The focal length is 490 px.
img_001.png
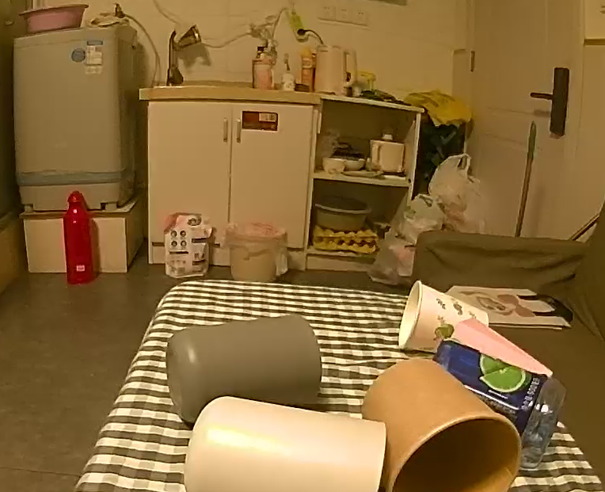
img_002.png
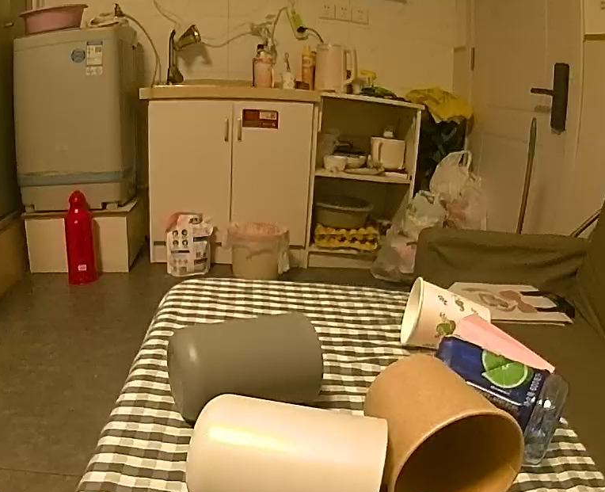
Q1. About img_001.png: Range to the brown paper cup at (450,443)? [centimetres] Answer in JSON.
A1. {"result_cm": 31.1}

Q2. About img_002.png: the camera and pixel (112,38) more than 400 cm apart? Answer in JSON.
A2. {"result": false}

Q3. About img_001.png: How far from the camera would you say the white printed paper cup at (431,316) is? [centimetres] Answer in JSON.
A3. {"result_cm": 45.9}

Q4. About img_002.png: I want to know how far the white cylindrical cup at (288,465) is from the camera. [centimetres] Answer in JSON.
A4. {"result_cm": 22.0}

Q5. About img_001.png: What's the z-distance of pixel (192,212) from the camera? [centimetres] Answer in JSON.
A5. {"result_cm": 206.9}

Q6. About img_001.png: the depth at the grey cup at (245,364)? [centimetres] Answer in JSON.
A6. {"result_cm": 31.7}

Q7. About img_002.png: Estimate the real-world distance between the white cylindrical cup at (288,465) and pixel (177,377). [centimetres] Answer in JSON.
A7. {"result_cm": 12.6}

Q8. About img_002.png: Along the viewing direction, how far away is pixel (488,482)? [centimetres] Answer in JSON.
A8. {"result_cm": 26.8}

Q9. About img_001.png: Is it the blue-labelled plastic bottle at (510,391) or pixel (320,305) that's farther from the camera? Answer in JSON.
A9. {"result": "pixel (320,305)"}

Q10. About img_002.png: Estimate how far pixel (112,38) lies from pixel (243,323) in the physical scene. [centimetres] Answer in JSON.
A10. {"result_cm": 177.6}

